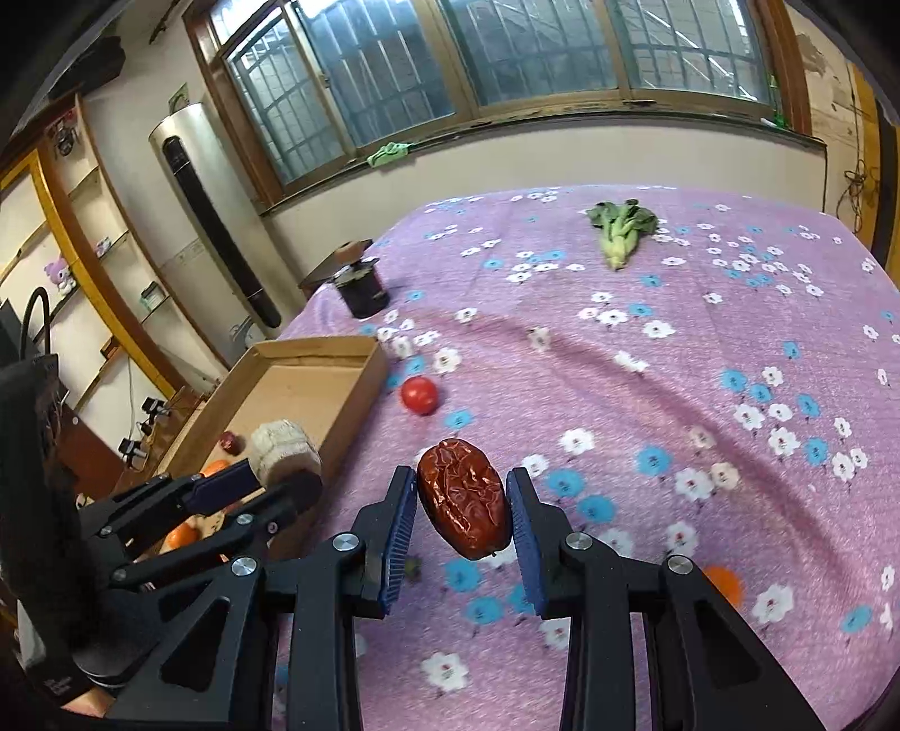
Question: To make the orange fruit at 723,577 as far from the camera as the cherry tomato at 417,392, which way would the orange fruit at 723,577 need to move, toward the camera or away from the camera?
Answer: Away from the camera.

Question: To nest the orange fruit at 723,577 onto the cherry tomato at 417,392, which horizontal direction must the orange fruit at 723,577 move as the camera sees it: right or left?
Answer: Left.

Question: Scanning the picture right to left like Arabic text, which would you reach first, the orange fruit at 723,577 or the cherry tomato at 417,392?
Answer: The orange fruit.

